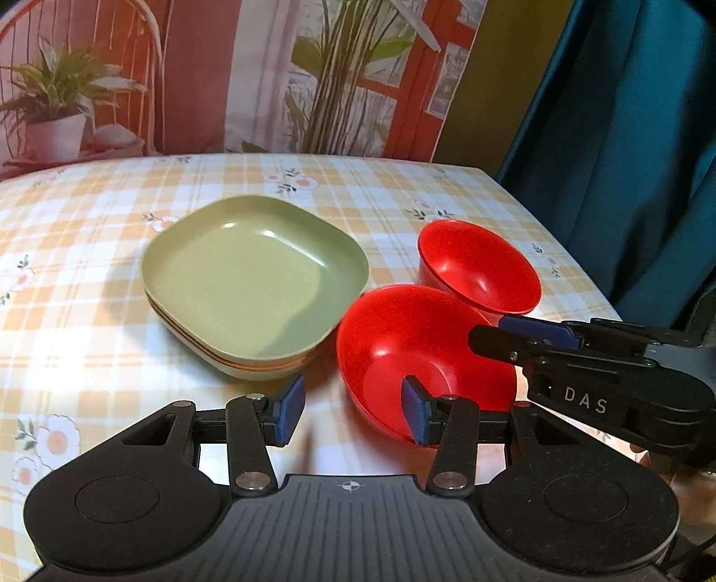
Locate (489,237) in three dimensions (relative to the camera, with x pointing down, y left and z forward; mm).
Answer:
(-66, -139, 311)

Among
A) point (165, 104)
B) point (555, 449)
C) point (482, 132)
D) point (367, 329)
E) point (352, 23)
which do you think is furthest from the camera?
point (482, 132)

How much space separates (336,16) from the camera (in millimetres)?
381

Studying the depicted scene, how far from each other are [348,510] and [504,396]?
164 mm

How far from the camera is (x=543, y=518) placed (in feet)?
0.141

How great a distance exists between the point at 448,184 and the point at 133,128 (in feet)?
1.829

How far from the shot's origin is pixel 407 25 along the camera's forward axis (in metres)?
0.409

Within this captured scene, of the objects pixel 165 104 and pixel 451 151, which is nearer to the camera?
pixel 165 104

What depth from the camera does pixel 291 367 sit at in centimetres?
19.3

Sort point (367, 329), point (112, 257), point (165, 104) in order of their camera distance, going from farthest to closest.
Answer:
point (165, 104)
point (112, 257)
point (367, 329)

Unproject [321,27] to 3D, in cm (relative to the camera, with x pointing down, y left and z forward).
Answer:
(-43.3, 4.7, 39.4)

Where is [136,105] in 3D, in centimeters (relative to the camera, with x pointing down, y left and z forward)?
(-33.2, 36.1, 40.4)

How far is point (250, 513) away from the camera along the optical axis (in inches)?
1.97

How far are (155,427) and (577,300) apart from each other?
0.467 meters

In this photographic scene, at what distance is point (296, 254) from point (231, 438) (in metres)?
0.232

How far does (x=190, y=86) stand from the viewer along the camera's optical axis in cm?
41.5

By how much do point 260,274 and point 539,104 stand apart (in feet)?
2.448

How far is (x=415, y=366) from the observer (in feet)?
0.760

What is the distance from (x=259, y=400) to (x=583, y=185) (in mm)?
571

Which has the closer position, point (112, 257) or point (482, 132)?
point (112, 257)

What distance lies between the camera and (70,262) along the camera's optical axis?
0.782ft

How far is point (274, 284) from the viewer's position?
0.900 feet

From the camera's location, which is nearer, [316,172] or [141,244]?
[141,244]
